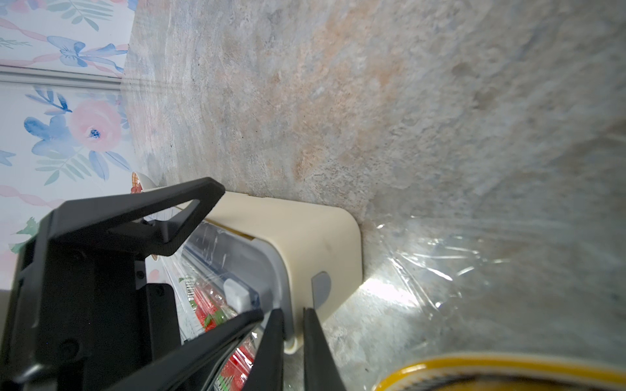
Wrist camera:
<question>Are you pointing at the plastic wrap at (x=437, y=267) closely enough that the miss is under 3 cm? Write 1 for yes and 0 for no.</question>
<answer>0</answer>
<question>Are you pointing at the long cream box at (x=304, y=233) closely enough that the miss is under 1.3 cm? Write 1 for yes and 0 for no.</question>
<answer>0</answer>
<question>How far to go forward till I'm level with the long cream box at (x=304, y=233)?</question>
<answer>25 mm.</answer>
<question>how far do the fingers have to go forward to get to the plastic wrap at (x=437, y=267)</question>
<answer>17 mm.</answer>
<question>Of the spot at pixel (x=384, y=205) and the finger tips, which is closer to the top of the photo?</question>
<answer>The spot at pixel (x=384, y=205).</answer>
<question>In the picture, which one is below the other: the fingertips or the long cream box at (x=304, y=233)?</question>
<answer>The fingertips.</answer>
